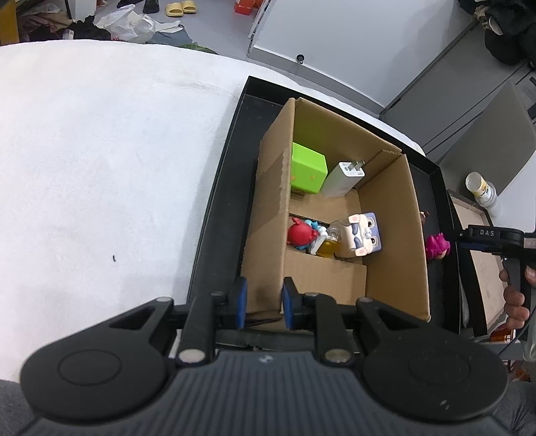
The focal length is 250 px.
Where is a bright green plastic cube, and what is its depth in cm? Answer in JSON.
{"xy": [310, 168], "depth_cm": 24.7}
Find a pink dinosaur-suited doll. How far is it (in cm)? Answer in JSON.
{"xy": [436, 247], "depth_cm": 32.6}
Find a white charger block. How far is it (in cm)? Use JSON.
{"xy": [341, 179], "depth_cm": 27.4}
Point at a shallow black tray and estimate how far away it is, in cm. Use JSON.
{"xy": [224, 232], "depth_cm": 24.8}
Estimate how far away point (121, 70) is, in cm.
27.9
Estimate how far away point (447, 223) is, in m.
0.377
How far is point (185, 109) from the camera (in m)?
0.292
